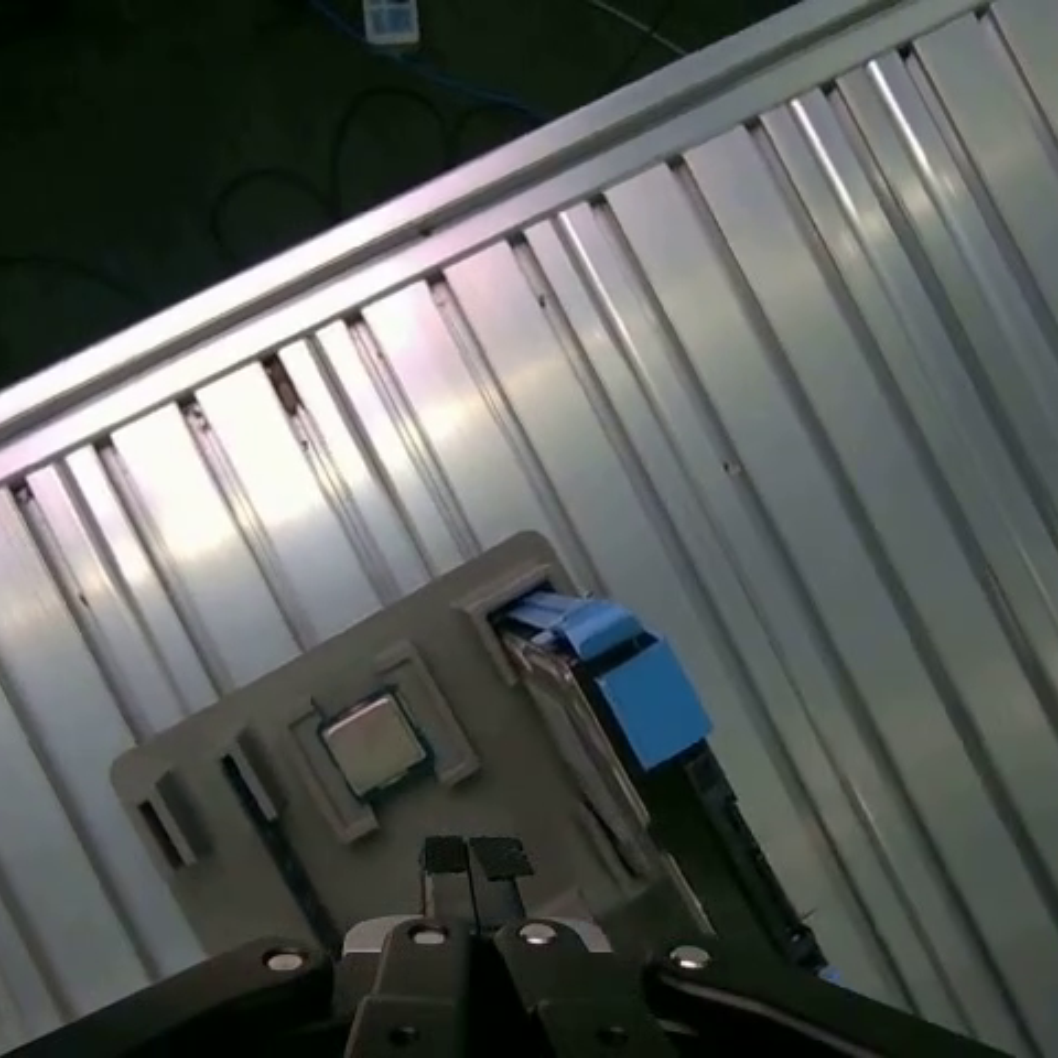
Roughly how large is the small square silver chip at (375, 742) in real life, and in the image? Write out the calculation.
True size ≈ 3.4 cm
Endpoints: (338, 764), (411, 723)
Apparent size = √((411 − 338)² + (764 − 723)²) = 84 px
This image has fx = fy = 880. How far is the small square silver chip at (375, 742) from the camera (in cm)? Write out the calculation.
Distance from the camera = focal length × true size ÷ apparent size = 880 × 3.4 ÷ 84 = 35.6 cm
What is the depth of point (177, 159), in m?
1.22
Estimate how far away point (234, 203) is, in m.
1.22
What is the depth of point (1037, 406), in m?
0.39
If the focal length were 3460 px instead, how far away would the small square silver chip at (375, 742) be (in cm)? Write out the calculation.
Distance from the camera = focal length × true size ÷ apparent size = 3460 × 3.4 ÷ 84 = 140.0 cm
